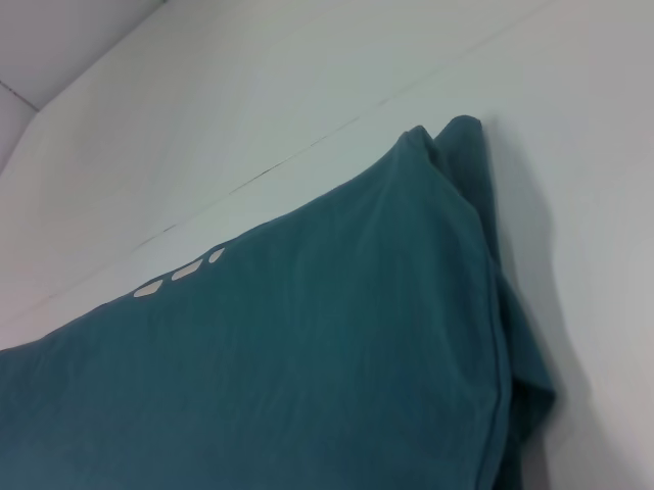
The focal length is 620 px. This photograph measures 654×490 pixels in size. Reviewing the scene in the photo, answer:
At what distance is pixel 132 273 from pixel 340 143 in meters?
0.226

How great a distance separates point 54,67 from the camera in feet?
3.747

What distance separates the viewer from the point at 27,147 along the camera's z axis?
1.102 m

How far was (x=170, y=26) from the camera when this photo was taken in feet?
3.034

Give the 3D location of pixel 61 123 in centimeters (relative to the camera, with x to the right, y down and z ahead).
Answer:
(-44.8, -20.7, 103.4)

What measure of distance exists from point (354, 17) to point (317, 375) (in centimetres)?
34.7

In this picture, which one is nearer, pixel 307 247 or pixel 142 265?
pixel 307 247

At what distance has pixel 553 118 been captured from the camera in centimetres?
31.7

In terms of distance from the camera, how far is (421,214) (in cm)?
31.3

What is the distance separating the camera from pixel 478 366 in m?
0.254

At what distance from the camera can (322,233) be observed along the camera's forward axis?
1.212 ft

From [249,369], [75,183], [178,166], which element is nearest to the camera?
[249,369]

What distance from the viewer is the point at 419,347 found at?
0.278 meters

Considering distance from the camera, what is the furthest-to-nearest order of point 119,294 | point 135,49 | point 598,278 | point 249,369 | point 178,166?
1. point 135,49
2. point 178,166
3. point 119,294
4. point 249,369
5. point 598,278

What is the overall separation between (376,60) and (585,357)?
0.993ft

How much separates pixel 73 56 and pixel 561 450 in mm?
1128

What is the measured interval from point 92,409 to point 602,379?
0.344 m

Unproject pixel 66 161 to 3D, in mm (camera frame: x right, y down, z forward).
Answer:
(-374, -121, 879)

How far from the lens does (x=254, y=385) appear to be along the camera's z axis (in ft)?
1.115

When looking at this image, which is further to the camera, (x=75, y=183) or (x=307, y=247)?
(x=75, y=183)

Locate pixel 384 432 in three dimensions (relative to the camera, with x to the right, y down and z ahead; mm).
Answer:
(22, 80, 270)

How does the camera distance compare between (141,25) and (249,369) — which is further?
(141,25)

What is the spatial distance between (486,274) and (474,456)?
3.11 inches
